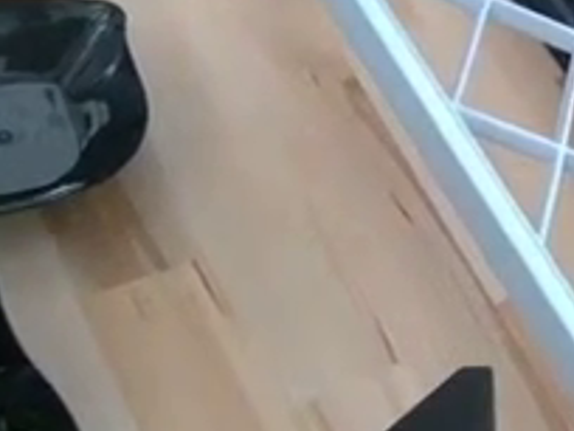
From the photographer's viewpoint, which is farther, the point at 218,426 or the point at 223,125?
the point at 223,125

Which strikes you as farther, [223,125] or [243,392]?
[223,125]

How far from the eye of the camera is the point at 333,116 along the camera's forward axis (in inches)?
14.64

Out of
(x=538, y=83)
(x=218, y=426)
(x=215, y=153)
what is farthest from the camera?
(x=538, y=83)

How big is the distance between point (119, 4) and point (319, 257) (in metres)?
0.131

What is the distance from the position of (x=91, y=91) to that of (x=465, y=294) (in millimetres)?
148

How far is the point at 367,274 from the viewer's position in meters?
0.336

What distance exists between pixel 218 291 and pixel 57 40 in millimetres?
101

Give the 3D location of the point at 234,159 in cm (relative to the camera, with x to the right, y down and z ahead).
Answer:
(-1.7, -2.1, 35.4)

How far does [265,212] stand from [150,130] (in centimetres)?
5.2

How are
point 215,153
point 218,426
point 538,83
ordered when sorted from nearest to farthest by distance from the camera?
point 218,426 → point 215,153 → point 538,83

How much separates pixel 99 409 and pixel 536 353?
5.90 inches

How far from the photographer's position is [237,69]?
1.233 ft

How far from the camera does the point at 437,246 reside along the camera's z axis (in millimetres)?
347

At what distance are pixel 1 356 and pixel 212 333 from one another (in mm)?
67

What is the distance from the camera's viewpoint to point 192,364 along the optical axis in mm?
310

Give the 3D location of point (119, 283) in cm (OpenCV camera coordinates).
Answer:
(-5.3, 2.3, 32.2)

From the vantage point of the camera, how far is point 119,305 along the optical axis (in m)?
0.317

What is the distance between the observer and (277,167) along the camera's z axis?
0.354 meters

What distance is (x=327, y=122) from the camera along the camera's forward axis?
1.213 ft

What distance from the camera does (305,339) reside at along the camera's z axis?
1.049ft

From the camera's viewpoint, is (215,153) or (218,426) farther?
(215,153)

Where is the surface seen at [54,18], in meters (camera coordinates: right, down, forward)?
(-0.076, -0.067, 0.341)
